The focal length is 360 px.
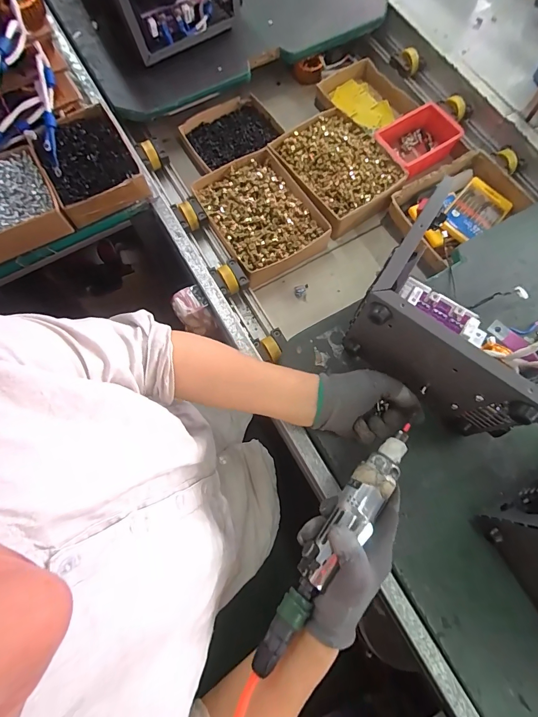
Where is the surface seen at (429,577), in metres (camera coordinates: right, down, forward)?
(0.190, 0.259, 0.424)

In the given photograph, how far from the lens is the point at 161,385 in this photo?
0.39 m

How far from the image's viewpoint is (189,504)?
361 mm

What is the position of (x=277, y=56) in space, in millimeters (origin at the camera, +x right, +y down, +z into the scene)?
(16, -585, 694)

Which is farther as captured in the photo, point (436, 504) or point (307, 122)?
point (307, 122)

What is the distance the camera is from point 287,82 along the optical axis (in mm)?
758

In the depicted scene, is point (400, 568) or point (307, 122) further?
point (307, 122)

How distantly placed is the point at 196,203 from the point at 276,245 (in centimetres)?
16.4

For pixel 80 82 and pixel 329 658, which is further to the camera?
pixel 80 82

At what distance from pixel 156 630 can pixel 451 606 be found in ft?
1.12

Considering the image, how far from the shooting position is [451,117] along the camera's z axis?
2.225 feet

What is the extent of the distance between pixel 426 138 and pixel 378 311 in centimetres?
55.8

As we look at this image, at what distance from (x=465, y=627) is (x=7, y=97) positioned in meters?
0.94

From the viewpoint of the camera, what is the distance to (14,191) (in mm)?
546

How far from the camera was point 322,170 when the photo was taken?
645 mm

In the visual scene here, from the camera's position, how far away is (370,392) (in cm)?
40.2

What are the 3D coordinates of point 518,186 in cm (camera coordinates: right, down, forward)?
(45.2, -31.1, 65.0)

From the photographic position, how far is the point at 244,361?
1.339ft

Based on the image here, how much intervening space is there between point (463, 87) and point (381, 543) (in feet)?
2.68

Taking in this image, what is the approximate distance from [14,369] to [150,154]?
547mm

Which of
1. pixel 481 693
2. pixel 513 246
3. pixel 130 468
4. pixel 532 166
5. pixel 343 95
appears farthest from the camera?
pixel 343 95

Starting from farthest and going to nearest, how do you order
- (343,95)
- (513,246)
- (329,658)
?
1. (343,95)
2. (513,246)
3. (329,658)

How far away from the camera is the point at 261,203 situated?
24.34 inches
